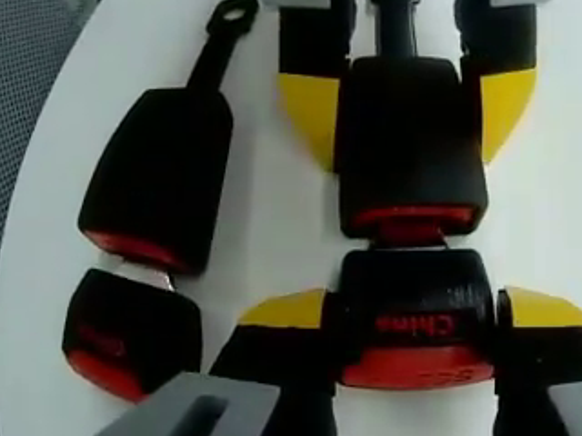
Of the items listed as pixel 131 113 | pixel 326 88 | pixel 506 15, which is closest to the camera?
pixel 506 15

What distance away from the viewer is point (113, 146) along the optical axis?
14.5 cm

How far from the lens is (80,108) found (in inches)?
7.99

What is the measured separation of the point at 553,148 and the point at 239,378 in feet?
0.52

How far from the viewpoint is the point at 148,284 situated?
0.456 ft

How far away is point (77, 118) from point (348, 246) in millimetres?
171

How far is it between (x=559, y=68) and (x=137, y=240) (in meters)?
0.21

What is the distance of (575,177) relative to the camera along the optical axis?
138mm

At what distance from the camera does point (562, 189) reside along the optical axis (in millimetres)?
138

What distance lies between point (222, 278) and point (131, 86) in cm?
12.4

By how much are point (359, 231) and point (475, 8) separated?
0.08 m

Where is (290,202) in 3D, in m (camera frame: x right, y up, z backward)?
(0.000, 0.006, -0.160)

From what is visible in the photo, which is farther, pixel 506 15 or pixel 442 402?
pixel 442 402

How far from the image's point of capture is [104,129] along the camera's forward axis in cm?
19.3

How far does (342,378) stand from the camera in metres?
0.12

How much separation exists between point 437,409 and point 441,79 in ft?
0.41

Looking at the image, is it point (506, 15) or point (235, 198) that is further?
point (235, 198)

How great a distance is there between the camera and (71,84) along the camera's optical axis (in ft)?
0.70

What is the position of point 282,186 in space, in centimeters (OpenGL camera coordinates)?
(-0.3, 1.3, -16.3)

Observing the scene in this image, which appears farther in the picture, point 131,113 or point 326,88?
point 131,113

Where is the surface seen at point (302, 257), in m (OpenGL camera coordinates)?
(0.004, -0.015, -0.151)

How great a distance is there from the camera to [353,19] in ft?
0.36

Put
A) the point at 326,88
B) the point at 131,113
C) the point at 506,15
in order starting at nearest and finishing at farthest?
the point at 506,15 < the point at 326,88 < the point at 131,113
